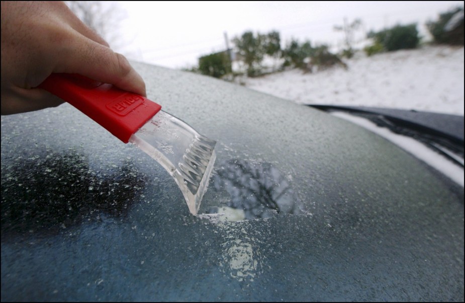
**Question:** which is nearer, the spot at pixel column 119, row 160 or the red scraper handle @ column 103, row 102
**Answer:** red scraper handle @ column 103, row 102

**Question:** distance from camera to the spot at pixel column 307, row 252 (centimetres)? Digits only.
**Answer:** 30.1

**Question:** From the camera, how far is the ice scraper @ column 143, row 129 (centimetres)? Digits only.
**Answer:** 31.6

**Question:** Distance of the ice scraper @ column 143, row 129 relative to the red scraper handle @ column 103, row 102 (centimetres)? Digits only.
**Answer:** 4.3

